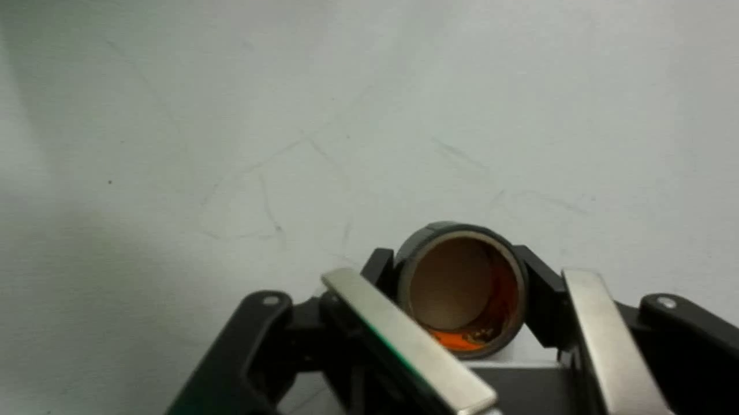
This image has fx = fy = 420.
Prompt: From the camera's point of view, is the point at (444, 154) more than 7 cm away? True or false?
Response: True.

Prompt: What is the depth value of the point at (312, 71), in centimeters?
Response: 16.4

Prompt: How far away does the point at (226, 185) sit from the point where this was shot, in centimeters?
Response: 16.3

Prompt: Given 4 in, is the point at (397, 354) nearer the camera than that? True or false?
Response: True.

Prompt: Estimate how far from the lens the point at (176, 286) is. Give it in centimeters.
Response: 16.3

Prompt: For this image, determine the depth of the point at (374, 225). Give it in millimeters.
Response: 168

